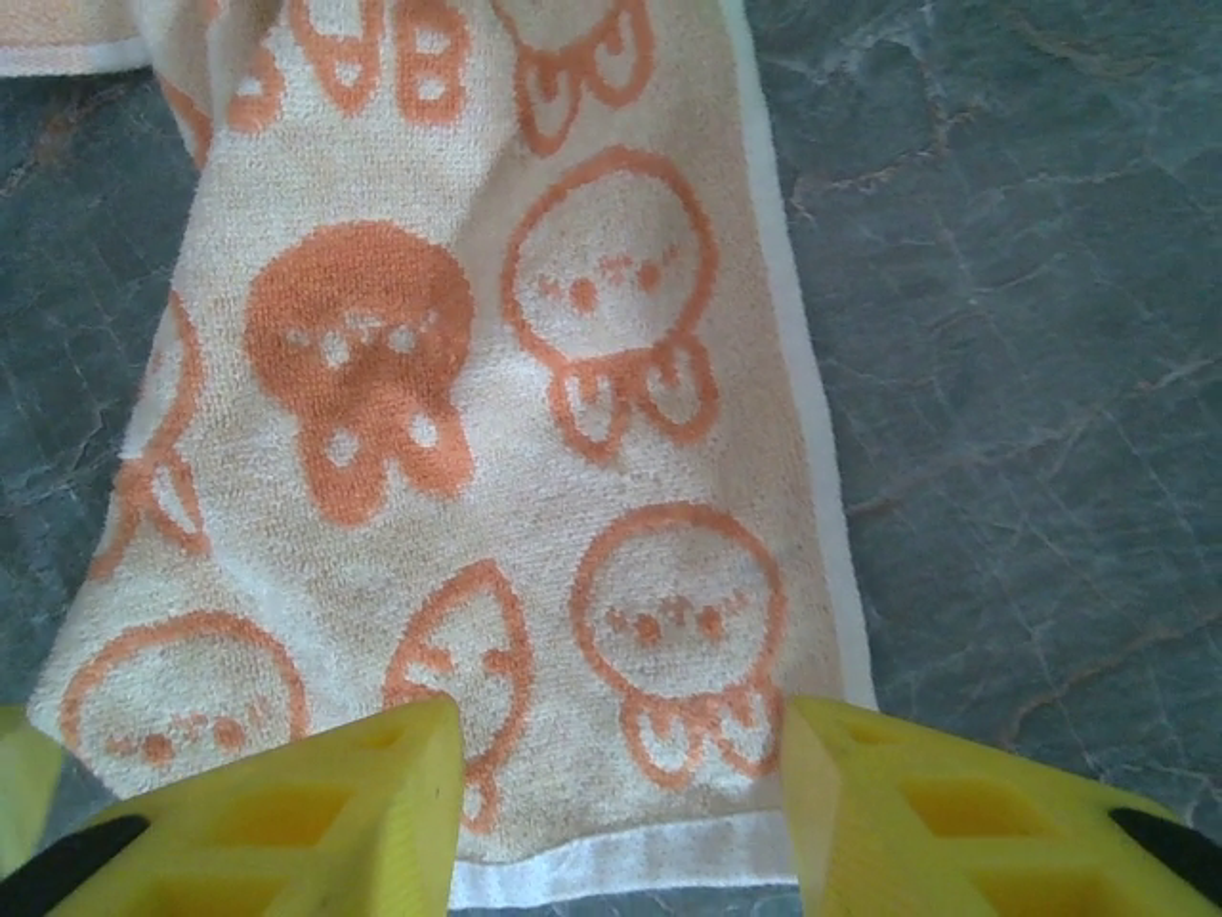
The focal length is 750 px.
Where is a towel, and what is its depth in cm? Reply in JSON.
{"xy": [480, 423], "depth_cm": 17.1}
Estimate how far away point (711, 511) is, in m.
0.17
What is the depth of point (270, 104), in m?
0.16
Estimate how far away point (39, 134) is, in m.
0.20
